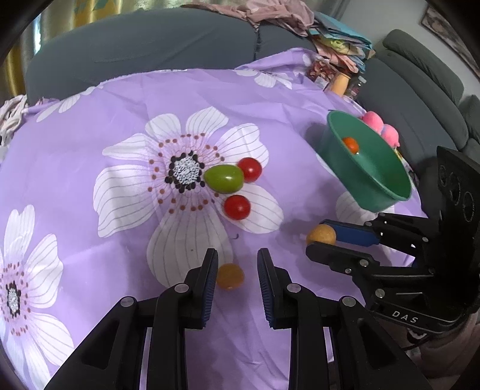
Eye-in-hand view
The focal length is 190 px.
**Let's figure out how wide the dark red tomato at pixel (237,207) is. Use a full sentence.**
To fit around the dark red tomato at pixel (237,207), the fingers should spread 29 mm.

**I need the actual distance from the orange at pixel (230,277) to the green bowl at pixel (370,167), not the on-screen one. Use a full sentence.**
A straight line from the orange at pixel (230,277) to the green bowl at pixel (370,167) would be 377 mm long.

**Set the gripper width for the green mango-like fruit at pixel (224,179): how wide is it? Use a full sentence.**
The span of the green mango-like fruit at pixel (224,179) from edge to edge is 46 mm.

